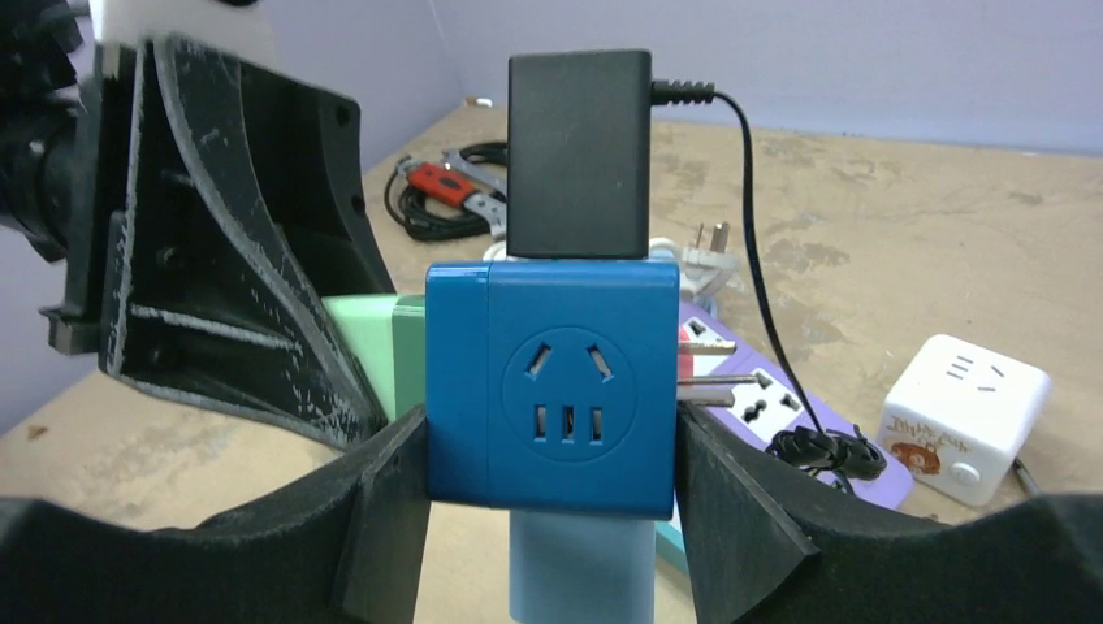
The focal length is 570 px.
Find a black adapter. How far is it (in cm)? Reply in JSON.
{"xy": [579, 148], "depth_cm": 12.8}
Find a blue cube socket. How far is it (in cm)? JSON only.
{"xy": [552, 382], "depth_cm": 12.3}
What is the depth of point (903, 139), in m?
0.564
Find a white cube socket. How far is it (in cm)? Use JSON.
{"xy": [964, 416], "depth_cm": 26.4}
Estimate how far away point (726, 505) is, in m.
0.098
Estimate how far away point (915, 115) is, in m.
0.545
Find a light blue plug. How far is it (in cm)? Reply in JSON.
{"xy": [579, 566], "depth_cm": 14.2}
